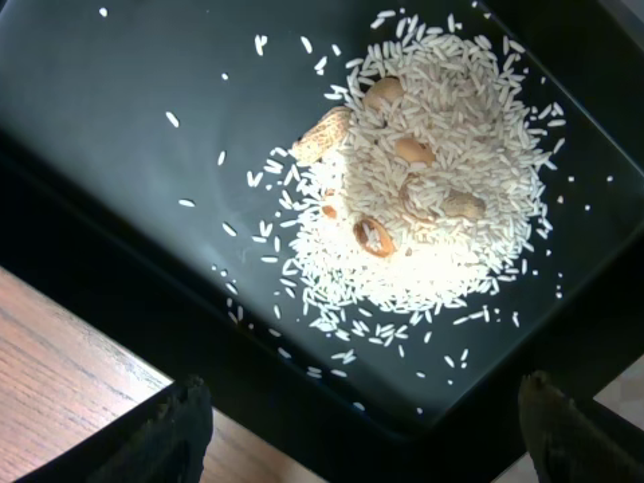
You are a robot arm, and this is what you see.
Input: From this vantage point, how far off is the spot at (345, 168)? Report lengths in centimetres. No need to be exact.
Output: 17 cm
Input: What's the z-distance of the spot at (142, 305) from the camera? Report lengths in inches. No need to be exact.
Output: 7 in
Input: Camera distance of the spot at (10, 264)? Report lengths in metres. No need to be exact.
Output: 0.16 m
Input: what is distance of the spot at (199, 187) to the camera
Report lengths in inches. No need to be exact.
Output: 7 in
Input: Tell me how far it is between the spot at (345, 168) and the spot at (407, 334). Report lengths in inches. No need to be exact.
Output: 3 in
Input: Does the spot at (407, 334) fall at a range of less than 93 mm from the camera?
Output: No
